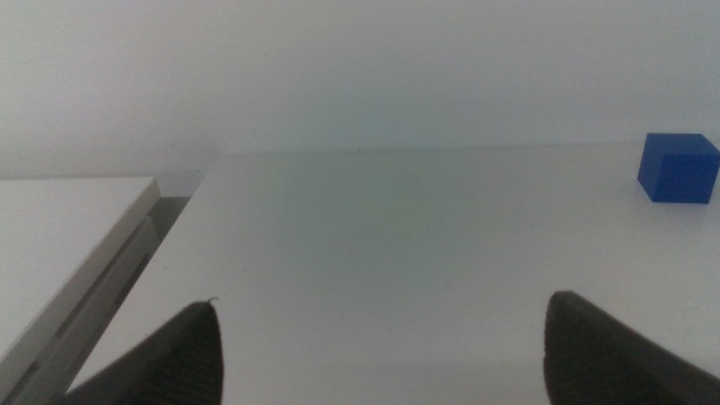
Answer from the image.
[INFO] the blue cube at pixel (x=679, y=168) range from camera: 47.3 cm
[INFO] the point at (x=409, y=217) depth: 49.7 cm
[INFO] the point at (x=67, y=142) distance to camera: 66.5 cm
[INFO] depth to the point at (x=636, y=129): 60.8 cm
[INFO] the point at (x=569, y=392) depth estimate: 10.5 cm
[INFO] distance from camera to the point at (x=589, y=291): 39.0 cm
